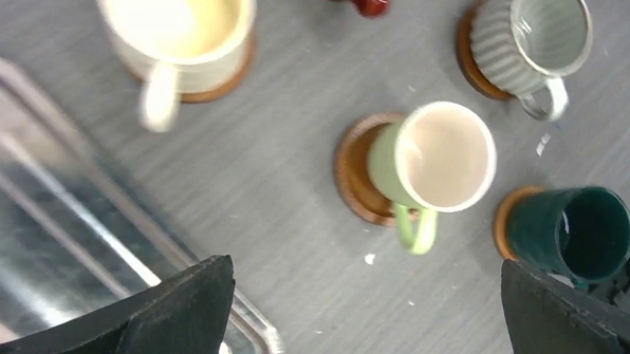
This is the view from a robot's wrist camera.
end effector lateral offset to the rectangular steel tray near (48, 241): left by 25.1 centimeters
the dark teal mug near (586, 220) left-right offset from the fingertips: right by 22.3 centimeters
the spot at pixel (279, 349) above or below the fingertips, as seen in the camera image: below
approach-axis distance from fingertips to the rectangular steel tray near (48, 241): 12.5 centimeters
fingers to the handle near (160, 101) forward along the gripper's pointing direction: 16.8 centimeters
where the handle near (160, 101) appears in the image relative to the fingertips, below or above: above
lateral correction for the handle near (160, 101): left
